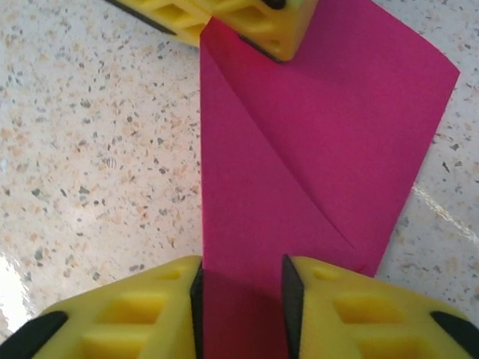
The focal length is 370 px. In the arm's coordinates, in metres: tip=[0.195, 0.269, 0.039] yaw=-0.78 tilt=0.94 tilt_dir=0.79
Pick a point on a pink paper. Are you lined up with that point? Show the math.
Pink paper: at (317, 140)
Going straight down, the gripper lands at: (245, 282)
Offset right in the image ≈ 0.028 m
Offset up in the image ≈ 0.051 m
Image right, in the arm's axes = (cos(yaw), sin(yaw)) = (cos(-0.78), sin(-0.78)) = (0.711, -0.703)
Image up, in the arm's axes = (-sin(yaw), cos(yaw)) = (0.703, 0.711)
Move = offset right * image right + offset up * image up = 0.028 * (0.711, -0.703) + 0.051 * (0.703, 0.711) = (0.056, 0.017) m
Target = tip + move = (0.195, 0.269) + (0.056, 0.017) = (0.251, 0.286) m
Length of the move = sqrt(0.056^2 + 0.017^2) = 0.059 m
Lined up (within 0.02 m)? 0.059 >= 0.02, so no
